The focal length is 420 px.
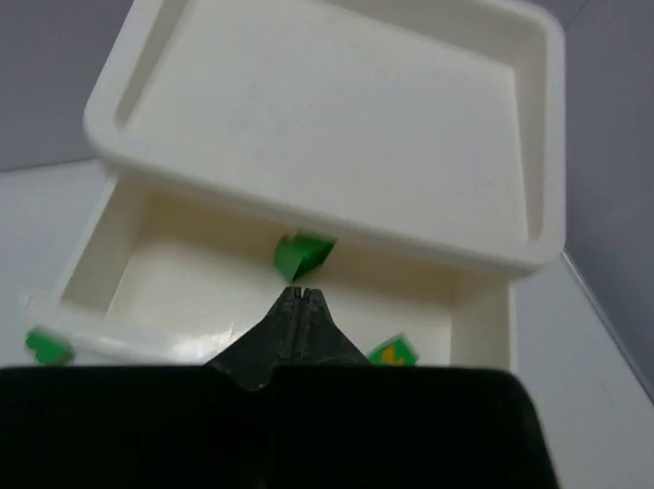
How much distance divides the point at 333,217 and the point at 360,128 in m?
0.072

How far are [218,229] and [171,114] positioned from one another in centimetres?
8.6

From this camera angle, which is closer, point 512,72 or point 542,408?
point 512,72

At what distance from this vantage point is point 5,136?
0.398 m

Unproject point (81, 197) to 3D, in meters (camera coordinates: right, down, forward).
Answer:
(-0.266, -0.051, 0.441)

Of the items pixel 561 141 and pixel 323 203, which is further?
pixel 561 141

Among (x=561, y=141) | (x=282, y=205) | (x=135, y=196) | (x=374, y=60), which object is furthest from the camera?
(x=374, y=60)

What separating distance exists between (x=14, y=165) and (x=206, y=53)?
1.057 feet

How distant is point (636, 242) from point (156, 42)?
1.952 ft

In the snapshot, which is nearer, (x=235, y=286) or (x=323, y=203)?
(x=323, y=203)

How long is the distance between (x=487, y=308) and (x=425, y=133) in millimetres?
118

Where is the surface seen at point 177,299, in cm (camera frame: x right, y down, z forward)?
(-9.5, 3.5, 26.1)

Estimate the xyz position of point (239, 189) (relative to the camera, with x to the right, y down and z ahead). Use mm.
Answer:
(-43, -27, 205)

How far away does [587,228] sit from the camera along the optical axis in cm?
59.6

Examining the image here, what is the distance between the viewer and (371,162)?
24.4cm

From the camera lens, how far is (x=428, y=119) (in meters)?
0.271

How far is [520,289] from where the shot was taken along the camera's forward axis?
52.8cm

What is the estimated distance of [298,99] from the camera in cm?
25.1

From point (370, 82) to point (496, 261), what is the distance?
0.140 meters

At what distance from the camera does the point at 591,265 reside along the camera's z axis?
59.1 cm

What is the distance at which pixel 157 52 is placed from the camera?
0.764 ft

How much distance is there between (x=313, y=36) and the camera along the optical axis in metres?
0.278

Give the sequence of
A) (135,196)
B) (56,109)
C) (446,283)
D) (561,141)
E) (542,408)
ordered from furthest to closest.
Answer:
(542,408)
(56,109)
(446,283)
(561,141)
(135,196)
